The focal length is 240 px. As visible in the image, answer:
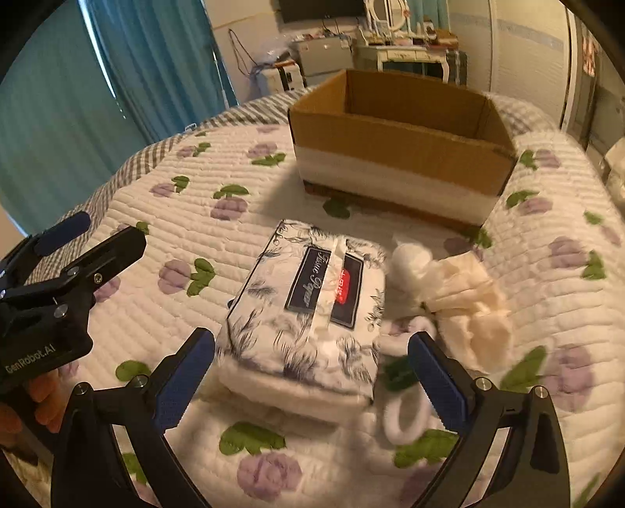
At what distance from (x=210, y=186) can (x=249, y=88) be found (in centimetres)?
188.4

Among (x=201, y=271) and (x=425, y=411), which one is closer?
(x=425, y=411)

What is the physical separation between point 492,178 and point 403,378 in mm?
176

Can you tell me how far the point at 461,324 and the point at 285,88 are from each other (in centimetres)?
177.6

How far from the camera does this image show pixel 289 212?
0.263 m

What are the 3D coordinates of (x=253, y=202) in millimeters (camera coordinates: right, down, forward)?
(-71, -72, 279)

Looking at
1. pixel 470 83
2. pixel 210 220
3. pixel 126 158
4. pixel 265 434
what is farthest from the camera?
pixel 470 83

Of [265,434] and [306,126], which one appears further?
[306,126]

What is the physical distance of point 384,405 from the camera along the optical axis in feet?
0.449

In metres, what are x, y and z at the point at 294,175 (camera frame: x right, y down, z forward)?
(-0.023, -0.112, 0.298)

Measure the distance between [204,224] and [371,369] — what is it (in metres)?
0.249

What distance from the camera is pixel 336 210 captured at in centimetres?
25.9

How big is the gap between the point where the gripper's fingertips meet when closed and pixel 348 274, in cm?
3.6

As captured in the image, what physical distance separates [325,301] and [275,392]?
52 millimetres

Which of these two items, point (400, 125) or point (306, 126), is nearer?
point (400, 125)

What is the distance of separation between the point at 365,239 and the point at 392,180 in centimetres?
6.3

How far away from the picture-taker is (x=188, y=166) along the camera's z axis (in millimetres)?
338

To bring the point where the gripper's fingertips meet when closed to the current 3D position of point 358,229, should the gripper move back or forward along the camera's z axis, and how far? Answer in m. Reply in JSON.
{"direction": "forward", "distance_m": 0.109}

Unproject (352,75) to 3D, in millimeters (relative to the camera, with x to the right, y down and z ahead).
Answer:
(59, -275, 274)

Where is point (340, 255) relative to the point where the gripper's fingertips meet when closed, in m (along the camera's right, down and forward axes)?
(0.016, -0.040, 0.017)

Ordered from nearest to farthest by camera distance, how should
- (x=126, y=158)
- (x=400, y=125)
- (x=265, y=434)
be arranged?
(x=265, y=434) < (x=400, y=125) < (x=126, y=158)

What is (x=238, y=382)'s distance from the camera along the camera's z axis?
106 mm

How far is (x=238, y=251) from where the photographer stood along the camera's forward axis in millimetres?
240

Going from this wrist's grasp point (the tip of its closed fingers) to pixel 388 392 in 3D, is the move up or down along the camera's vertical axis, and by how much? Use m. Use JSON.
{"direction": "down", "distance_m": 0.050}

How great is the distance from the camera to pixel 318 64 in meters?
1.295

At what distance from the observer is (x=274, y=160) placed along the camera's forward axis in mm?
320

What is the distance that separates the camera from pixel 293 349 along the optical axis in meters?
0.103
